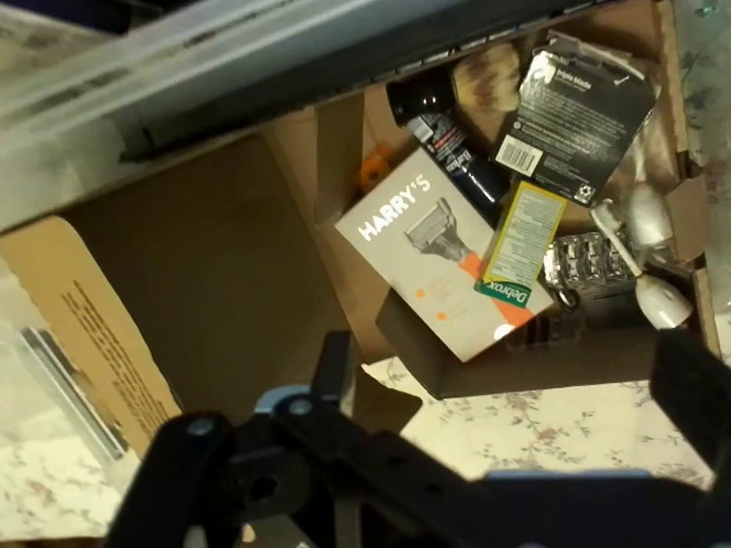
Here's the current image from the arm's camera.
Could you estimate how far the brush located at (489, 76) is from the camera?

~42.2 cm.

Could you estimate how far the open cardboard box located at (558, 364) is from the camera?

~48.8 cm.

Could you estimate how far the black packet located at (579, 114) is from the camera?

~42.3 cm.

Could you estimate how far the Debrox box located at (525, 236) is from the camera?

~46.8 cm.

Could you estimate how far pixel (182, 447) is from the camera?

~10.4 cm.

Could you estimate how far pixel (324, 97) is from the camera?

~41.1 cm.

